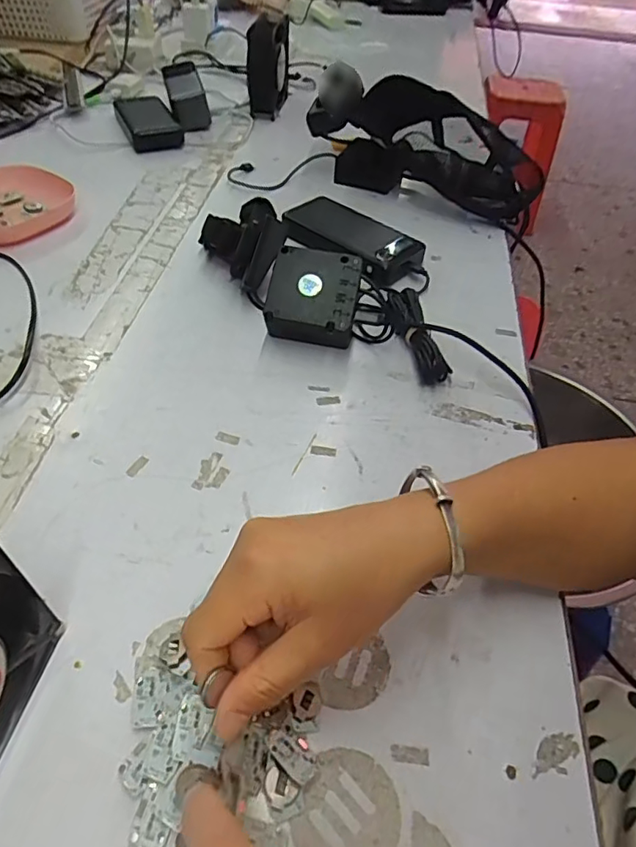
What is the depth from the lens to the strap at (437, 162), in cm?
69.0
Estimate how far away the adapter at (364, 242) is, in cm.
59.1
